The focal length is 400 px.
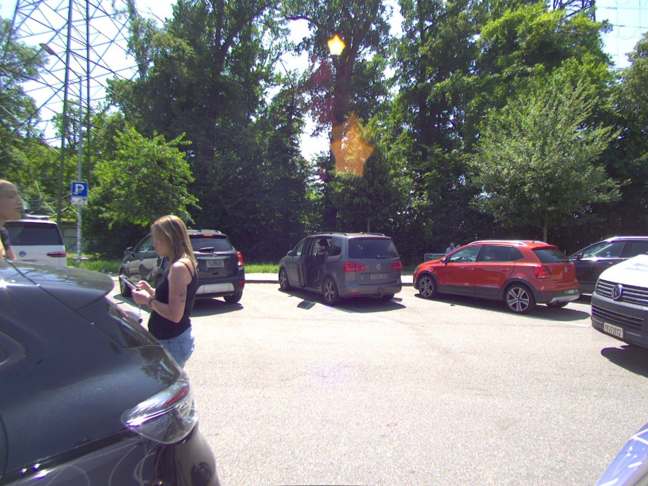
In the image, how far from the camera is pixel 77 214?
36014 millimetres

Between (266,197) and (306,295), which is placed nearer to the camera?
(306,295)

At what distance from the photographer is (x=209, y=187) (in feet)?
86.2

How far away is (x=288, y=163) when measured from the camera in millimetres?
28541

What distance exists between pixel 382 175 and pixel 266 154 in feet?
40.6

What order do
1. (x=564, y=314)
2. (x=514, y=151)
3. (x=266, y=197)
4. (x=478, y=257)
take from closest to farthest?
(x=564, y=314) < (x=478, y=257) < (x=514, y=151) < (x=266, y=197)

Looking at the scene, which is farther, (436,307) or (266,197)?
(266,197)

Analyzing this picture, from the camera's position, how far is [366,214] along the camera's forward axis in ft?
61.8

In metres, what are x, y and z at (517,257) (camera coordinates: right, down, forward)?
(4.10, 0.30, 8.54)

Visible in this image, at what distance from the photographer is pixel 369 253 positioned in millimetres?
9366

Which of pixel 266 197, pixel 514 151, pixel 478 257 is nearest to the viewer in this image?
pixel 478 257

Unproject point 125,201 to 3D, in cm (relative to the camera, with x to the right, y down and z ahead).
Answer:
(-849, -169, 1716)

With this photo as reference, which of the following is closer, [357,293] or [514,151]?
[357,293]

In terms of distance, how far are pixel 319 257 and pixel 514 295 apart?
460cm

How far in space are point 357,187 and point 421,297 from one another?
8549 mm

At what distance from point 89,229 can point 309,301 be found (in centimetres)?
2674

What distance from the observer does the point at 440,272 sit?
1002 centimetres

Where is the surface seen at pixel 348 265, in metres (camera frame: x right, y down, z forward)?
(0.53, 0.47, 8.76)

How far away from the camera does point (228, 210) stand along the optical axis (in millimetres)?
25775

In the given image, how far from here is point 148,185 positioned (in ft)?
59.1

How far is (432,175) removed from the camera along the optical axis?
24904 mm

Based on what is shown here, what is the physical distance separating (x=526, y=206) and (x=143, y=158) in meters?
17.3

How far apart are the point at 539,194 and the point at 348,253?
1248 centimetres
